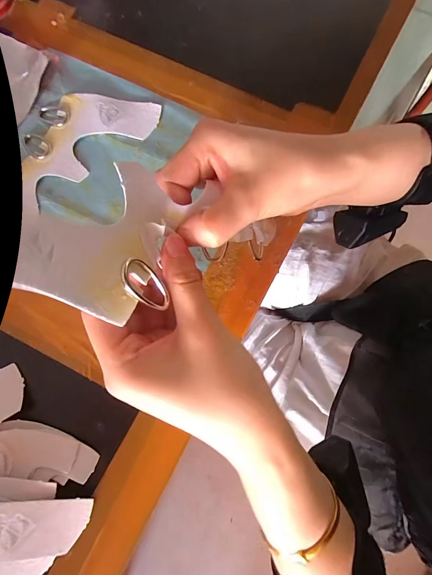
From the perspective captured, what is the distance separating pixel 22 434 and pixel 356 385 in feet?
0.990

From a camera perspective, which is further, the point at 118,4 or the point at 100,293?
the point at 118,4

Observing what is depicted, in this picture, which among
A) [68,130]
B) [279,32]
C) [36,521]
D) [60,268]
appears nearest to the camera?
[60,268]

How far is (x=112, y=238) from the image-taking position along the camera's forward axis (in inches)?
5.61

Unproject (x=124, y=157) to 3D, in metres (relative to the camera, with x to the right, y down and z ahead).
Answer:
(-0.085, -0.120, 0.274)

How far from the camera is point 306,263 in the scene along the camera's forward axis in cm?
38.7

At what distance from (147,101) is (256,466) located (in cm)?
31.4

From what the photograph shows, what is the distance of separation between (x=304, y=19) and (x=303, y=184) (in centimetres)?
34.7

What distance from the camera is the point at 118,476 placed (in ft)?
0.736

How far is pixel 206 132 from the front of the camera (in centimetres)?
17.1

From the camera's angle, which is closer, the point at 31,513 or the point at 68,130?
the point at 31,513

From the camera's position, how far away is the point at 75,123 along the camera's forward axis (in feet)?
0.917

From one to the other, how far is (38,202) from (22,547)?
0.262 m

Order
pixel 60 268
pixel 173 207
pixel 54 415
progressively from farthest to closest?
pixel 54 415 → pixel 173 207 → pixel 60 268

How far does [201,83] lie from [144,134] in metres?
0.078

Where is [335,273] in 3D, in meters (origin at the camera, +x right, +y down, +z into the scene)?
(0.159, -0.018, 0.394)

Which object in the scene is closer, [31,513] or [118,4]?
[31,513]

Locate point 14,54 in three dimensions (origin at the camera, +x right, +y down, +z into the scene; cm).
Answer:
(-20.1, -23.3, 29.6)

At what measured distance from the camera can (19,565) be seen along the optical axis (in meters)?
0.201

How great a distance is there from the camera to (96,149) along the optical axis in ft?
0.905

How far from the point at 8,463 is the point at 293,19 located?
546 millimetres

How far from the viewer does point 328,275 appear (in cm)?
39.2

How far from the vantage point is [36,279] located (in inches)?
4.59
